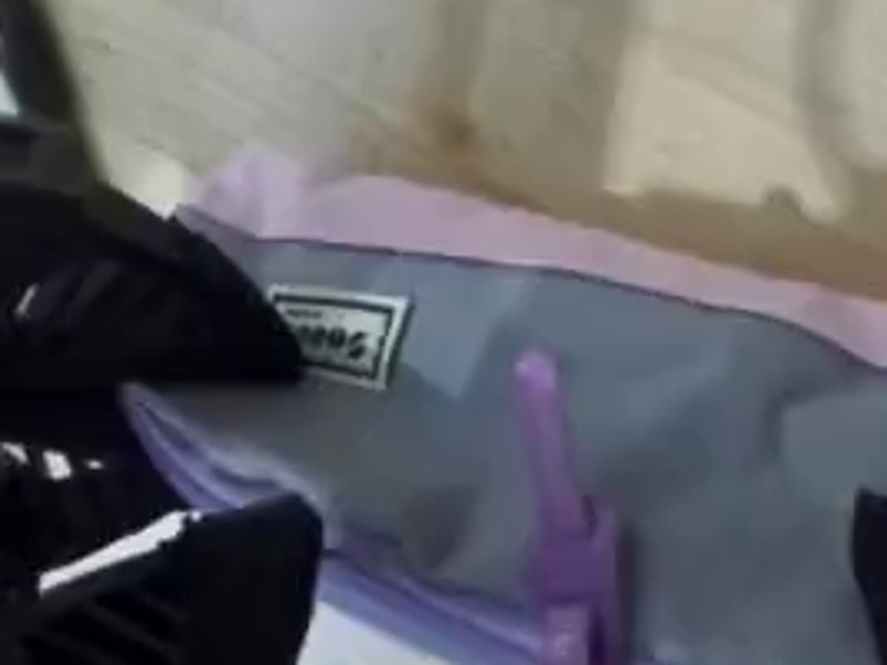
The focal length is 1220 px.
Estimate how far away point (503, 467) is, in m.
0.23
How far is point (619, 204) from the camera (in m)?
0.28
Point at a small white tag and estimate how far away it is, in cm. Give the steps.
Pixel: (350, 324)
Edges: (326, 378), (339, 289)
Apparent size = √((339 - 326)² + (378 - 289)²) = 90 px
Actual size ≈ 1.9 cm
Depth = focal length × actual size / apparent size = 1220 × 1.9 / 90 = 25.8 cm
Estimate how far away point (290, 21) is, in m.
0.30
